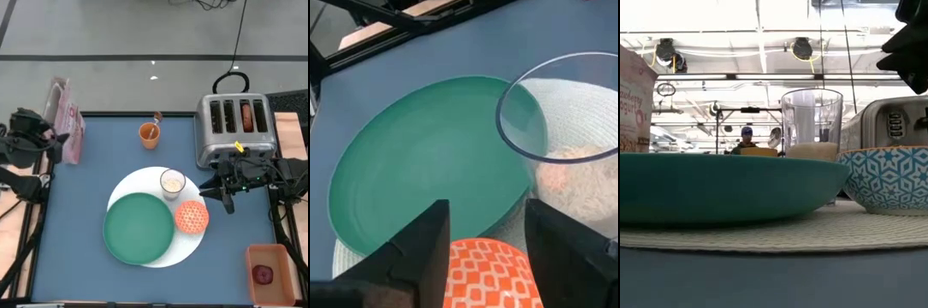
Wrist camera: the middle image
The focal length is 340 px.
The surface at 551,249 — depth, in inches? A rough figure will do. It's roughly 3 in from the lens.
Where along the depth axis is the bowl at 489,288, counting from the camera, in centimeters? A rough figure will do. Maybe 23 cm.
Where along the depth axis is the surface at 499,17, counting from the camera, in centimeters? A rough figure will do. Around 58 cm.
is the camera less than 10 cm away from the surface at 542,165 no
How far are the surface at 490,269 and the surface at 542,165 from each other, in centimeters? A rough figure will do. Roughly 10 cm in a straight line.
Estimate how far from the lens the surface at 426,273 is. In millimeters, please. I'd estimate 65 mm.
